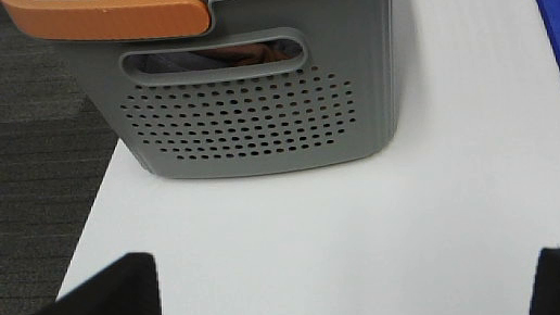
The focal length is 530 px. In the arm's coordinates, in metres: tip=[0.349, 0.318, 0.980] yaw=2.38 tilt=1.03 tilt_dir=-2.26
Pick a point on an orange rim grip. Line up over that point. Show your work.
Orange rim grip: pixel (103, 14)
Spot straight below the gripper: below the picture
Error right in the picture ~ -0.149 m
Error up in the picture ~ 0.209 m
Picture right, in the arm's axes = (cos(yaw), sin(yaw)) = (cos(2.38), sin(2.38)) = (-0.724, 0.690)
Picture up, in the arm's axes = (-sin(yaw), cos(yaw)) = (-0.690, -0.724)
Move = error right * picture right + error up * picture up = -0.149 * (-0.724, 0.690) + 0.209 * (-0.690, -0.724) = (-0.036, -0.254) m
Target = tip + move = (0.349, 0.318) + (-0.036, -0.254) = (0.313, 0.064) m
Length of the move = sqrt((-0.036)**2 + (-0.254)**2) = 0.257 m
Lined up already (within 0.02 m)? 0.257 >= 0.02, so no
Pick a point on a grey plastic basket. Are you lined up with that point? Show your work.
Grey plastic basket: pixel (262, 96)
Spot straight below the gripper: below the picture
Error right in the picture ~ -0.075 m
Error up in the picture ~ 0.221 m
Picture right, in the arm's axes = (cos(yaw), sin(yaw)) = (cos(2.38), sin(2.38)) = (-0.724, 0.690)
Picture up, in the arm's axes = (-sin(yaw), cos(yaw)) = (-0.690, -0.724)
Move = error right * picture right + error up * picture up = -0.075 * (-0.724, 0.690) + 0.221 * (-0.690, -0.724) = (-0.098, -0.212) m
Target = tip + move = (0.349, 0.318) + (-0.098, -0.212) = (0.251, 0.106) m
Length of the move = sqrt((-0.098)**2 + (-0.212)**2) = 0.234 m
Lined up (within 0.02 m)? 0.234 >= 0.02, so no
